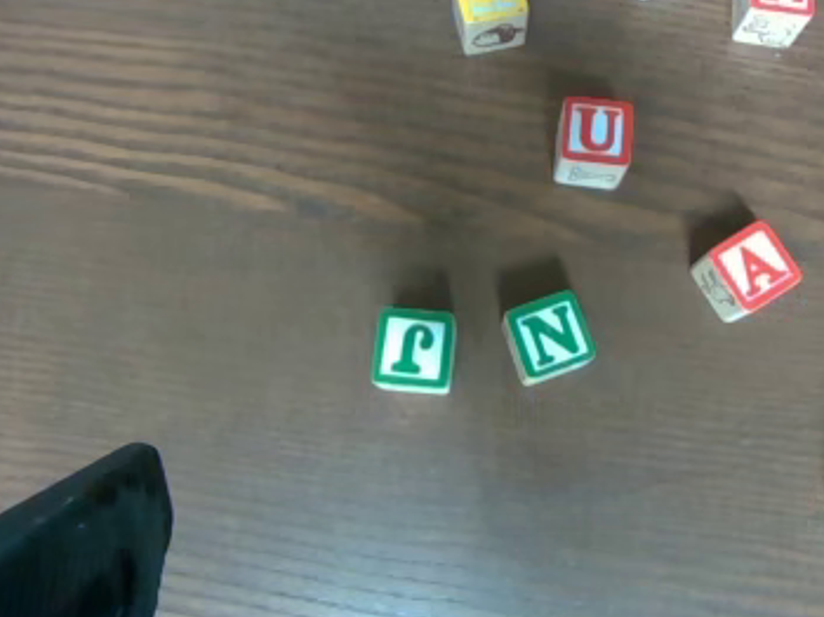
In the camera view, which horizontal direction from the green-lettered cube at (x=408, y=368) is the gripper in? right
From what you can see on screen, is the green-lettered cube at (x=408, y=368) up or down from the red-faced cube at (x=745, y=274)? down
right or left: which way should the red-faced cube at (x=745, y=274) be moved, in this photo, to come into line with the gripper? left
Is it true that advancing the gripper 300mm would make its fingertips undershoot the red-faced cube at (x=745, y=274)? Answer yes or no. no
